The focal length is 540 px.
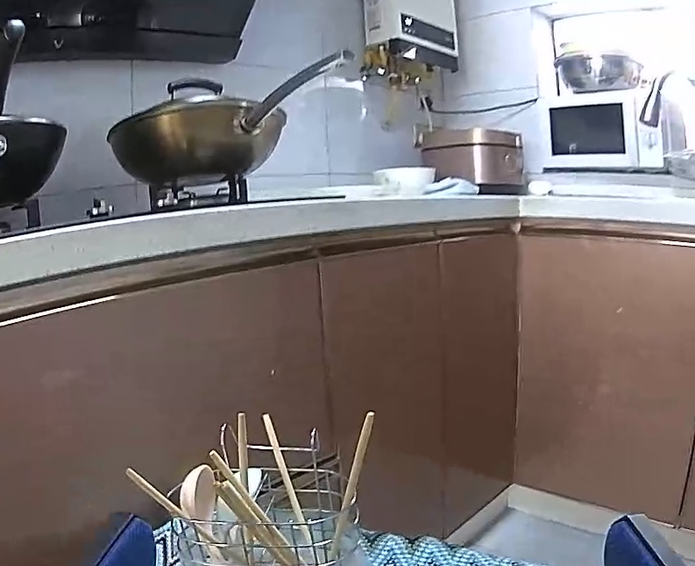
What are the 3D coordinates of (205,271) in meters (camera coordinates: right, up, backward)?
(-0.168, 0.016, -0.627)

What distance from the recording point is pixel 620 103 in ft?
4.646

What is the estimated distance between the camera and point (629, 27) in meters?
1.399

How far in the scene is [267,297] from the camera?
0.697 m

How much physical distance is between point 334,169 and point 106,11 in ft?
2.623

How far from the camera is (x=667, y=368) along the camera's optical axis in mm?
963

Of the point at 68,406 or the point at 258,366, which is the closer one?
the point at 68,406

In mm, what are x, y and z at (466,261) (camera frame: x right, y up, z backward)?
(230, 43, -1034)

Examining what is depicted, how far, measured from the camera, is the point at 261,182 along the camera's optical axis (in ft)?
4.500

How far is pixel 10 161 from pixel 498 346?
3.278ft

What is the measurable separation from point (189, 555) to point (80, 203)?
908mm

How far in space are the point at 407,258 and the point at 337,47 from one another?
93.8 centimetres

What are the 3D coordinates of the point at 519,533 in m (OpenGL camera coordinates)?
(0.421, -0.605, -1.171)

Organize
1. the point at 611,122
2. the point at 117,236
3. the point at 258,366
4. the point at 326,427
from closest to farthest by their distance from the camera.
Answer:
the point at 117,236
the point at 258,366
the point at 326,427
the point at 611,122

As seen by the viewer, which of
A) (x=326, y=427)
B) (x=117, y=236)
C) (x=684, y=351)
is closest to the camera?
(x=117, y=236)

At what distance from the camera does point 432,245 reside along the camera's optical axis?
3.118ft

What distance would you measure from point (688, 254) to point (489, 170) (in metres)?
0.716

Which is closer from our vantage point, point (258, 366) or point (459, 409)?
point (258, 366)

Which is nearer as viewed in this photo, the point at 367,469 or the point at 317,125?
the point at 367,469

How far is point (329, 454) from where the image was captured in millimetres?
796

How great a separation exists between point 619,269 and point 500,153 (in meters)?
0.643

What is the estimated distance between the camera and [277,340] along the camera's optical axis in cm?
71.3

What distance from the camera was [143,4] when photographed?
98.1 cm
